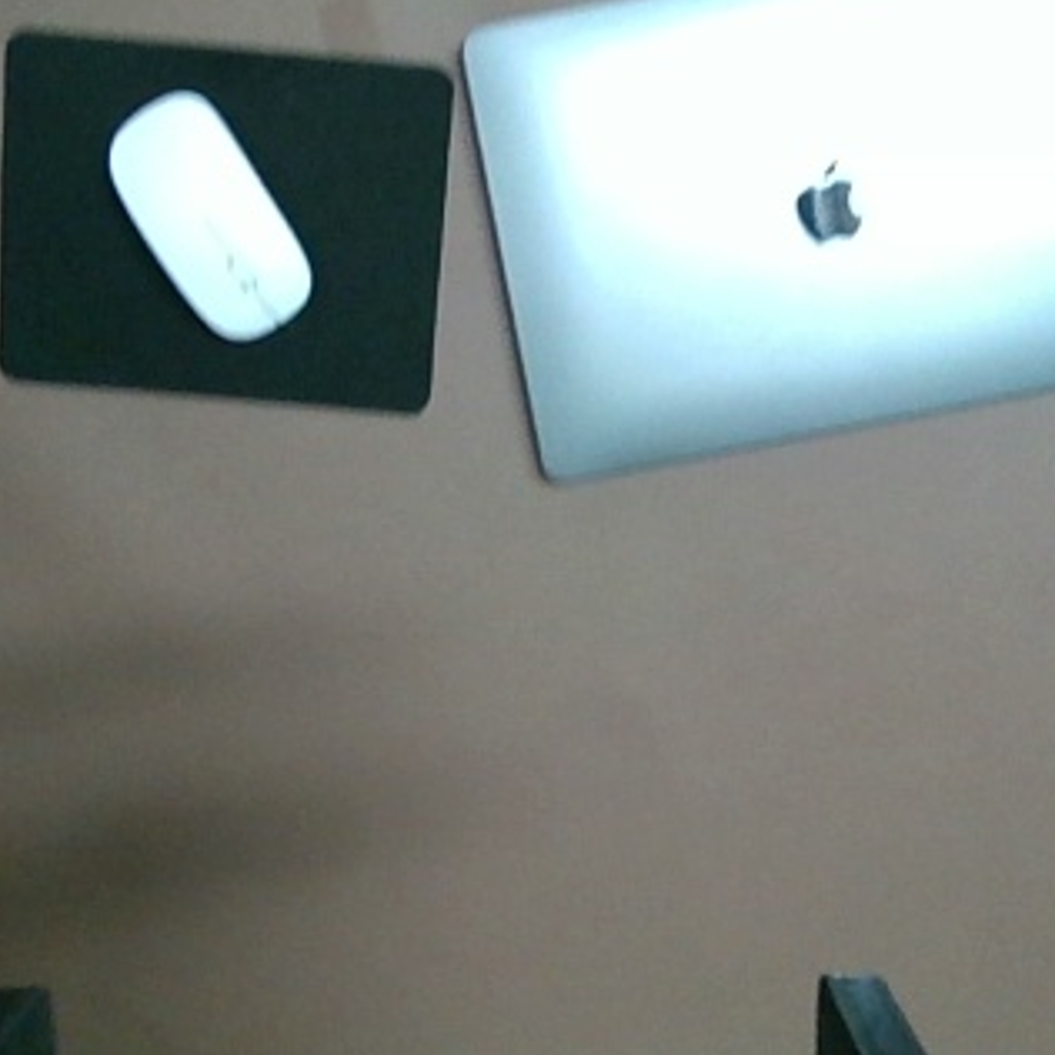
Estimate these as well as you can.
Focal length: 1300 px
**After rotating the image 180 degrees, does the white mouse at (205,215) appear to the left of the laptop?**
no

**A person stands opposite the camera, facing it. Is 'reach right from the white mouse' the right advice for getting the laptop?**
no

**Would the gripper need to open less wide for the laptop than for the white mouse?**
no

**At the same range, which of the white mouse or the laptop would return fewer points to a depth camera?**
the white mouse

